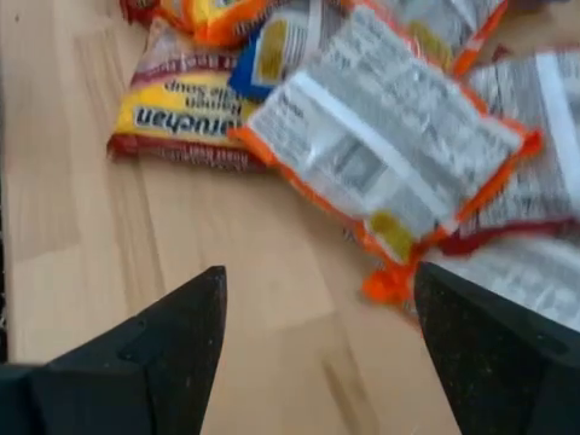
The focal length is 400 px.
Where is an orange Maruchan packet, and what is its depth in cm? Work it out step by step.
Location: (380, 137)
Edge pixels: (296, 71), (461, 220)
Apparent size = √((461 - 296)² + (220 - 71)²) = 222 px
True size ≈ 12.0 cm
Depth = focal length · true size / apparent size = 400 · 12.0 / 222 = 21.6 cm
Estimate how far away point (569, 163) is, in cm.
19.7
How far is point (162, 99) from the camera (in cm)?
25.1
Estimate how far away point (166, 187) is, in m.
0.261
